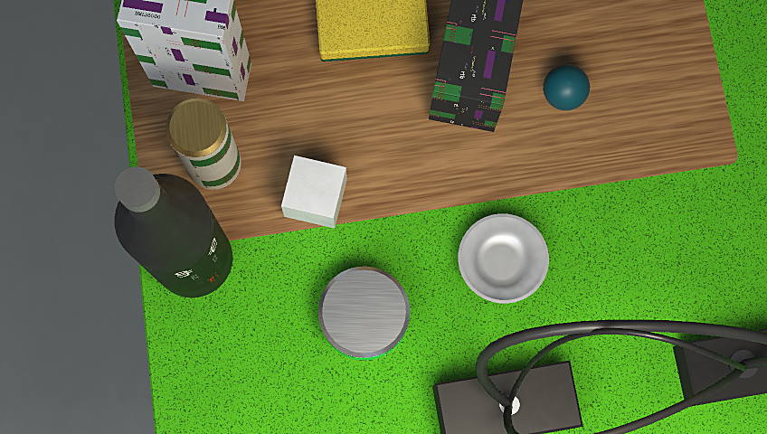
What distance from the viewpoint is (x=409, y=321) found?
115.4 cm

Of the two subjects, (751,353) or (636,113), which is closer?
(751,353)

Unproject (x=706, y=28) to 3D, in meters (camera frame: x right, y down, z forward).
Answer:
(0.322, -0.188, 1.247)

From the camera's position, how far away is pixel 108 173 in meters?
2.18

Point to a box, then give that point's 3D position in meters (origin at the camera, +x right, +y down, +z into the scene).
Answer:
[189, 45], at (-0.168, -0.148, 1.083)

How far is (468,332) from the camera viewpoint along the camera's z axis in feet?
3.88

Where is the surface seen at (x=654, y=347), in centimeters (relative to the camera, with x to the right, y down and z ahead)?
(25.6, 12.3, 118.2)

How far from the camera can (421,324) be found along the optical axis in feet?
3.88

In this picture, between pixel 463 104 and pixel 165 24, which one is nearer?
pixel 165 24

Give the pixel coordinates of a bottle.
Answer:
(171,231)

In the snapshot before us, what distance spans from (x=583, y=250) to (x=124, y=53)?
0.49 m

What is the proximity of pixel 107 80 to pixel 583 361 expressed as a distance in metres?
1.30

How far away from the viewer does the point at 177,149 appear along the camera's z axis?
1.08 meters

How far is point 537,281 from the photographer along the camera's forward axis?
3.838 ft

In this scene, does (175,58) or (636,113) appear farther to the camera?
(636,113)

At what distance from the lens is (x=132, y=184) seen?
0.90 metres

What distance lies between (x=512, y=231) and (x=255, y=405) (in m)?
0.29

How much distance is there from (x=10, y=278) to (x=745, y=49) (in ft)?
4.50

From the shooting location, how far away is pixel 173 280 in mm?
1082
